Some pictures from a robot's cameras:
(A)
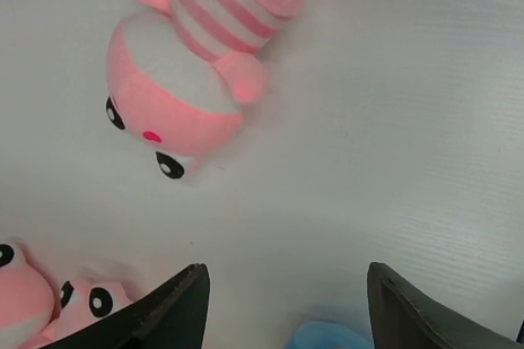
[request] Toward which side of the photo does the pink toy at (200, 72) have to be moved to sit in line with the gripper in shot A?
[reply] right
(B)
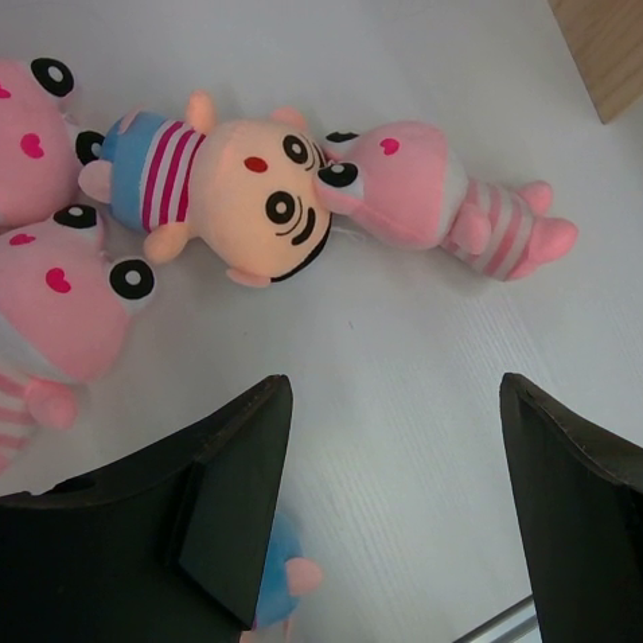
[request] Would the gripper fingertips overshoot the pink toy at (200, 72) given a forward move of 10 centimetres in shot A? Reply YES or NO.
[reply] NO
